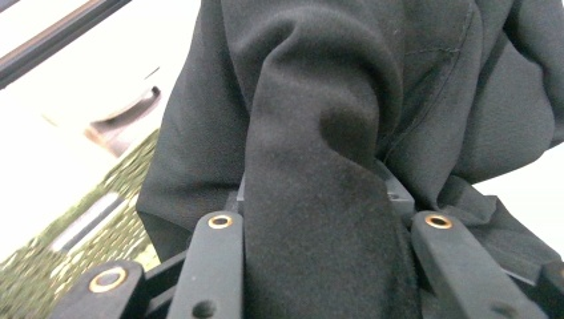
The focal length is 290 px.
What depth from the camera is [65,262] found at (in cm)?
31.9

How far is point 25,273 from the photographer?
0.296 meters

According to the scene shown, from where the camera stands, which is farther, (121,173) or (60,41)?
(60,41)

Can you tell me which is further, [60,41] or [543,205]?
[60,41]

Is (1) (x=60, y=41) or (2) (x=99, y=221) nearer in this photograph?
(2) (x=99, y=221)

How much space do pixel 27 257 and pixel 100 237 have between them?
64 mm

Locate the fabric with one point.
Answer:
(319, 219)

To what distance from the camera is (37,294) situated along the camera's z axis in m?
0.312

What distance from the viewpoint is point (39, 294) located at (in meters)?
0.313

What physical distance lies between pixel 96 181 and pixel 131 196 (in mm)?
42

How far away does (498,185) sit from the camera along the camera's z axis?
28.9cm

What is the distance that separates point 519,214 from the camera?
268 mm

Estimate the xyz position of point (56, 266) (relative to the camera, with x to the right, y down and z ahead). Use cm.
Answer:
(-24.7, 11.7, 31.3)

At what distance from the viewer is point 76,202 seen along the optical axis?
30.2 cm

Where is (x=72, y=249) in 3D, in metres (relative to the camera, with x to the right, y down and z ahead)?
(-0.233, 0.099, 0.318)

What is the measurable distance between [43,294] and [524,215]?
19.69 inches

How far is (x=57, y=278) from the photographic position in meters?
0.320

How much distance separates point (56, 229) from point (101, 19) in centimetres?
80.6
